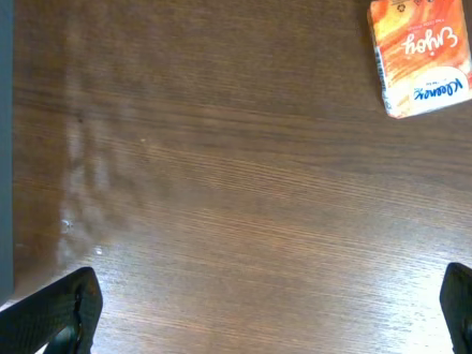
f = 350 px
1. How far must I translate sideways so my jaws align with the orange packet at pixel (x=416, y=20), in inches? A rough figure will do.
Right: 3 inches.
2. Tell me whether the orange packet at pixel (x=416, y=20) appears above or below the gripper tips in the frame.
Above.
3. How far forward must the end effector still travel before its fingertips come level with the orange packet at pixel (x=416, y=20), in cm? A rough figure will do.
Approx. 16 centimeters.
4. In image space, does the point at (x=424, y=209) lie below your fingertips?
No.
